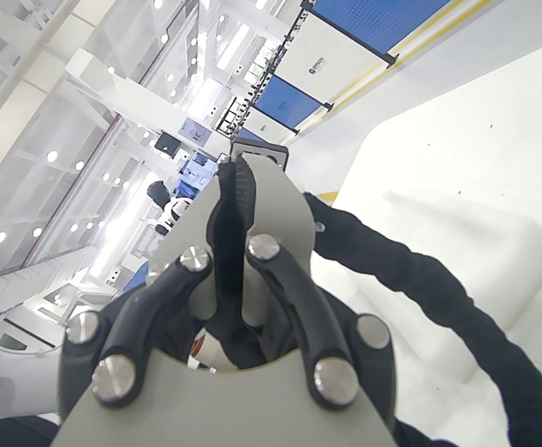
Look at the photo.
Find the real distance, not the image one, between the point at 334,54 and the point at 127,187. It's about 544.5 cm.
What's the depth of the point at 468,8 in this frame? I'd estimate 216.4 cm.
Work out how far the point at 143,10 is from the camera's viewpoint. The depth is 452.1 cm.
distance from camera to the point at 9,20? About 278.5 cm.
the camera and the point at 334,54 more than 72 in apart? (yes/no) yes
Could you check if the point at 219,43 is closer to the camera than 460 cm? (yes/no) no
